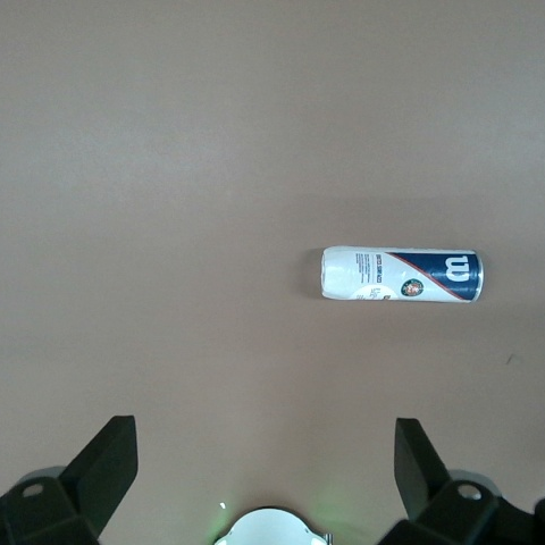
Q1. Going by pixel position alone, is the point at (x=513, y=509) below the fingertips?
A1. Yes

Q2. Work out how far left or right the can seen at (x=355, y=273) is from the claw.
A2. Right: 0.092 metres

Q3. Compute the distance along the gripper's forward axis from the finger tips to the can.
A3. About 0.422 metres

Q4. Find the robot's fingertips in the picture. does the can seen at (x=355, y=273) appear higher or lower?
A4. Higher

